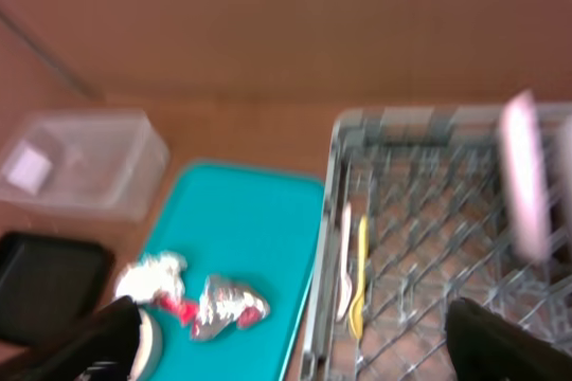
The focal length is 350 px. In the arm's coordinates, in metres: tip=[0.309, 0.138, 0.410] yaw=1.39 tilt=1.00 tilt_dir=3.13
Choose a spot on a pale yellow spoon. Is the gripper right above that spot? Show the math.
Pale yellow spoon: at (355, 319)
Going straight down, the gripper lands at: (374, 379)
Error right in the picture: about -0.017 m
Error up in the picture: about 0.070 m
Picture right, in the arm's axes = (cos(yaw), sin(yaw)) = (cos(1.39), sin(1.39)) = (0.180, 0.984)
Picture up, in the arm's axes = (-sin(yaw), cos(yaw)) = (-0.984, 0.180)
Move = error right * picture right + error up * picture up = -0.017 * (0.180, 0.984) + 0.070 * (-0.984, 0.180) = (-0.072, -0.004) m
New position = tip + move = (0.309, 0.138) + (-0.072, -0.004) = (0.237, 0.134) m
Length of the move = sqrt((-0.072)^2 + (-0.004)^2) = 0.072 m
Lined up (within 0.02 m)? 0.072 >= 0.02, so no
